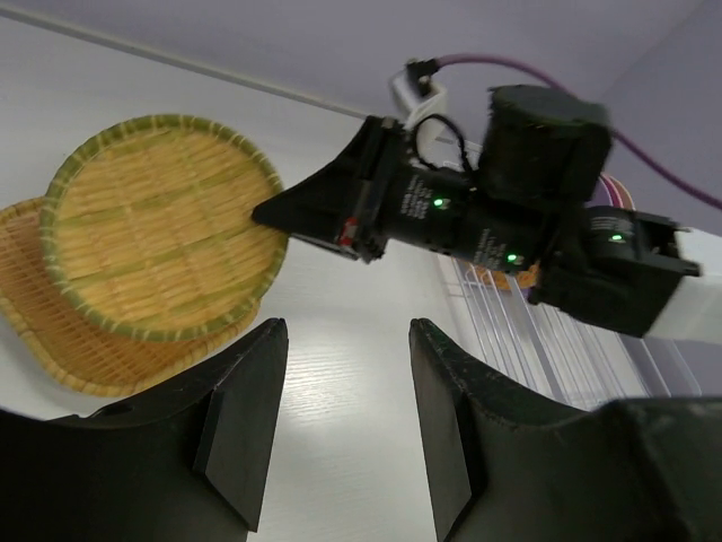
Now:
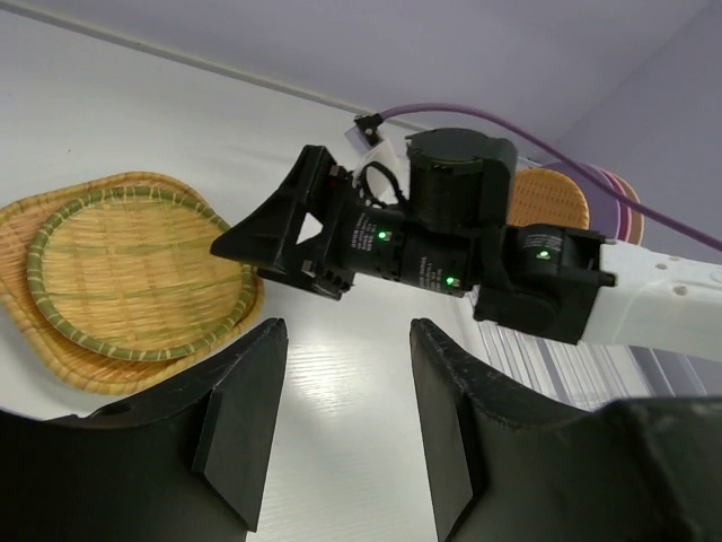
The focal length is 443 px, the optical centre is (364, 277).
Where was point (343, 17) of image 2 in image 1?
[338, 20]
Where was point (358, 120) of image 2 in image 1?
moved
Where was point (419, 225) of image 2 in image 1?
moved
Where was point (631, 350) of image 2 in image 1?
[626, 349]
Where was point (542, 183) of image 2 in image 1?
hidden
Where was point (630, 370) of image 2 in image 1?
[625, 369]
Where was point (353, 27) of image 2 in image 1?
[348, 30]
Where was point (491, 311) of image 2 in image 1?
moved
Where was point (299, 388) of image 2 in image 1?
[296, 389]
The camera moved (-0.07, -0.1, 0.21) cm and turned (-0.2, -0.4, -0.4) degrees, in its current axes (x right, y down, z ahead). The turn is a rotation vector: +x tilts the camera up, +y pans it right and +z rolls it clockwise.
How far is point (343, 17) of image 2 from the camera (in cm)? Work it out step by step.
In image 1: (338, 20)
Lens distortion: small
With the camera's turn undone = (338, 20) rotated by (0.2, 0.4, 0.4) degrees = (343, 18)
Parallax in y = 18 - 17 = 1 px, too small to triangulate
Depth by eye ≈ 63.6 cm
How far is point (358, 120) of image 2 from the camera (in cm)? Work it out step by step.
In image 1: it moved, so can't triangulate
Depth by eye ≈ 37.7 cm
